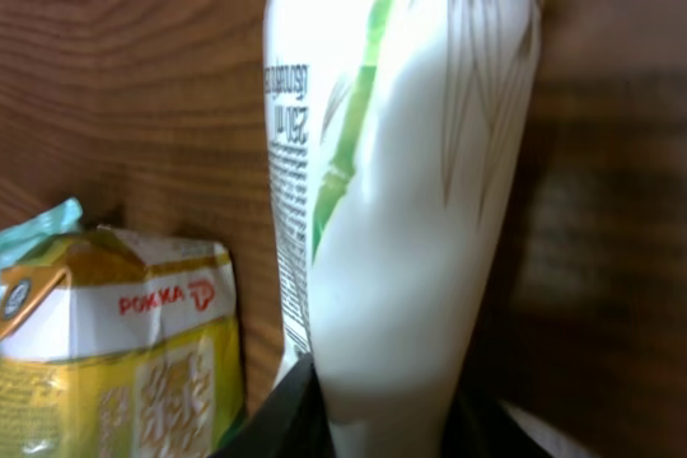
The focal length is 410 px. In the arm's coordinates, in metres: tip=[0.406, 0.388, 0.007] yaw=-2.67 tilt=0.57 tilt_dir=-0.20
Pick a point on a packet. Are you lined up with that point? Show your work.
Packet: at (112, 330)
Going straight down, the gripper lands at: (380, 378)
Offset right in the image ≈ -0.063 m
Offset up in the image ≈ 0.008 m
Image right, in the arm's axes = (cos(yaw), sin(yaw)) = (cos(-2.67), sin(-2.67)) = (-0.891, -0.454)
Image up, in the arm's axes = (-sin(yaw), cos(yaw)) = (0.454, -0.891)
Move = offset right · image right + offset up · image up = -0.063 · (-0.891, -0.454) + 0.008 · (0.454, -0.891) = (0.060, 0.021) m
New position = tip + move = (0.406, 0.388) + (0.060, 0.021) = (0.466, 0.409) m
Distance to move = √(0.060² + 0.021²) = 0.064 m
Lined up (within 0.02 m)? 0.064 ≥ 0.02, so no
